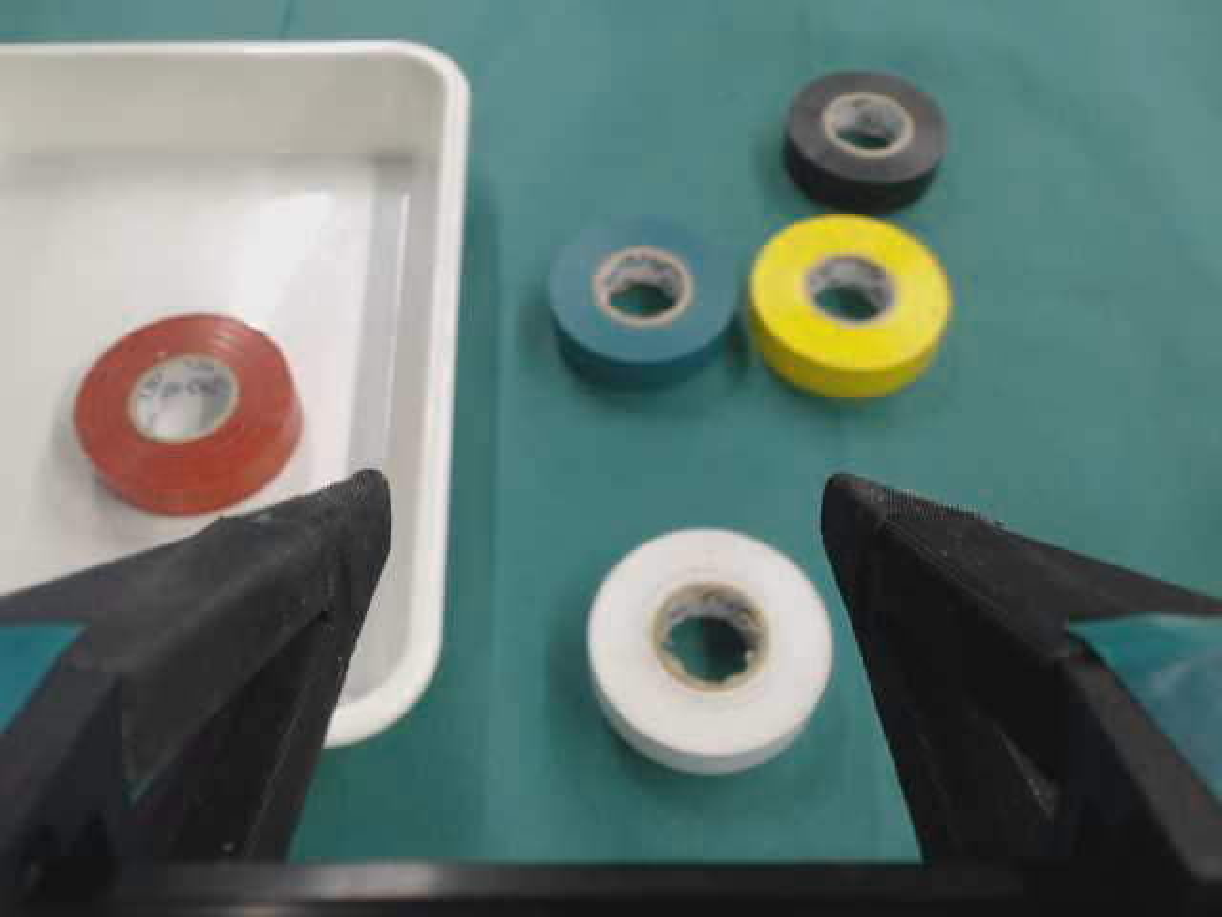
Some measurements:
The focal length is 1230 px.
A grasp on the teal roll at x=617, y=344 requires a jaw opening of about 7.0 cm.
